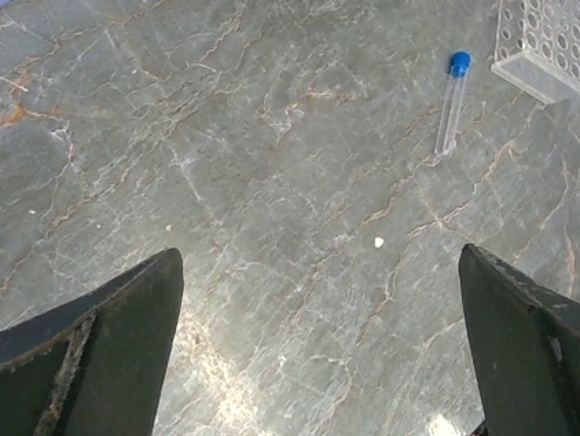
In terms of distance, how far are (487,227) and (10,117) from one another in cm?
31.7

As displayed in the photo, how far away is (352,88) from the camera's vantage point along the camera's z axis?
1.150 ft

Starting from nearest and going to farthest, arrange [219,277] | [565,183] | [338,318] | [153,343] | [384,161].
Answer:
[153,343], [219,277], [338,318], [384,161], [565,183]

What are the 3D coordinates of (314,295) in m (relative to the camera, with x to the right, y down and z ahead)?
(0.014, 0.045, 0.319)

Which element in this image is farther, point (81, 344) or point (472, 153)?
point (472, 153)

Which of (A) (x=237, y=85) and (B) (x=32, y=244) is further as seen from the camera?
(A) (x=237, y=85)

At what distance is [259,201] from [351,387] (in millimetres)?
124

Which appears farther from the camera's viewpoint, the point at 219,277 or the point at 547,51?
the point at 547,51

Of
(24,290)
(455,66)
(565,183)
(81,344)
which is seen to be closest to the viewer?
(81,344)

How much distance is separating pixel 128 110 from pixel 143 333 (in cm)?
18.4

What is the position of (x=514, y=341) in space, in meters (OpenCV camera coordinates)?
(0.044, 0.024, 0.105)

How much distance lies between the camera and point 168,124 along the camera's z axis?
28.8 cm

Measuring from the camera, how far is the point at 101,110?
0.27 m

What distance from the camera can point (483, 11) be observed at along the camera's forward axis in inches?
16.82

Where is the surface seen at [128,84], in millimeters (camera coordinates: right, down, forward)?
(-83, -69, 280)

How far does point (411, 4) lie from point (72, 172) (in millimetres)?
267

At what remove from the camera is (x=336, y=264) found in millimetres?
329

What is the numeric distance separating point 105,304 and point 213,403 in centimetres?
19.6

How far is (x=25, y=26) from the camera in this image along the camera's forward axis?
25.9 centimetres

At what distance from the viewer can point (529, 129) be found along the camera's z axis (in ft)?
1.44

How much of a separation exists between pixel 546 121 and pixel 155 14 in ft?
1.10

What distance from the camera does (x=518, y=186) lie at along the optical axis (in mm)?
422

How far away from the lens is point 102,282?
26.4 cm
